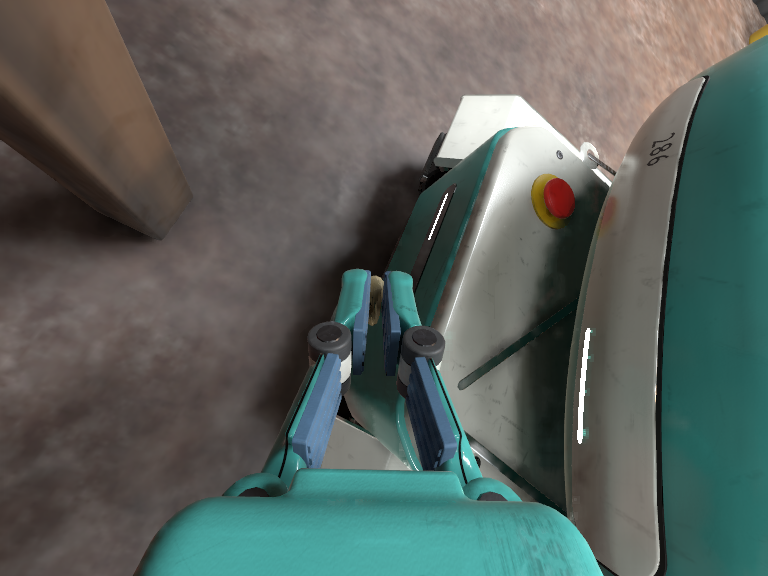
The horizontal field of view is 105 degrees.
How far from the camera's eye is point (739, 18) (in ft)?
3.948

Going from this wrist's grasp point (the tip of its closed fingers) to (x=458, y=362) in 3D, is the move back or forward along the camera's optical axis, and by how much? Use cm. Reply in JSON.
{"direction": "forward", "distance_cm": 5.3}

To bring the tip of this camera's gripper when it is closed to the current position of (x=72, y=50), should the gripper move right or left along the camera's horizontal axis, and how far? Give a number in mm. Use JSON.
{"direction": "left", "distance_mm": 136}

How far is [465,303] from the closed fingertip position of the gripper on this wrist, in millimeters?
85

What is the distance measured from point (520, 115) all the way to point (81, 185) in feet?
1.370

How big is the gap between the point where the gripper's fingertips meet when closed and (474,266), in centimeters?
9.8

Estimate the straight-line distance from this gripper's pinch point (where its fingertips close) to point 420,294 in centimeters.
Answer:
9.5

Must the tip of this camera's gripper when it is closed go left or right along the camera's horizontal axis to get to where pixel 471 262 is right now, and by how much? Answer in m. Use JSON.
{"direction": "right", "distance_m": 0.064}

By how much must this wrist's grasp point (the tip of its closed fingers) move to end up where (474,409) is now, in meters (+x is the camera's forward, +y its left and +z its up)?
(0.054, -0.062, -0.069)

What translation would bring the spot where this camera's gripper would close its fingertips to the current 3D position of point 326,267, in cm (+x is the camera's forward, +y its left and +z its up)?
(25.0, 7.2, 3.6)

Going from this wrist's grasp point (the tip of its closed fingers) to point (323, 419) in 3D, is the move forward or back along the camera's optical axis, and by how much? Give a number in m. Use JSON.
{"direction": "back", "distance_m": 0.053}

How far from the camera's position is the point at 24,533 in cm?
25.2

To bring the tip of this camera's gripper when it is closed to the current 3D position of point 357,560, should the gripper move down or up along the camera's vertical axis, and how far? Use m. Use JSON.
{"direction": "down", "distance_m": 0.029}

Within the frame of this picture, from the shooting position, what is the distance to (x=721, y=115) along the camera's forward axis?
0.144 meters

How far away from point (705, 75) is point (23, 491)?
1.968 ft

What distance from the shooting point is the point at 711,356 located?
10.5 cm

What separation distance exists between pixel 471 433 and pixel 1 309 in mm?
410

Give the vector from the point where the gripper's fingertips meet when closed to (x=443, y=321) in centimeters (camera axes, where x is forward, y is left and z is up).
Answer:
(5.4, -4.2, -1.2)

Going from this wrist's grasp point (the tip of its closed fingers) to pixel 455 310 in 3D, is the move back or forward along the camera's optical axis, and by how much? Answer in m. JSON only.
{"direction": "forward", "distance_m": 0.057}

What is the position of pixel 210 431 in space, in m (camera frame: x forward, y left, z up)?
(0.313, 0.184, -0.152)
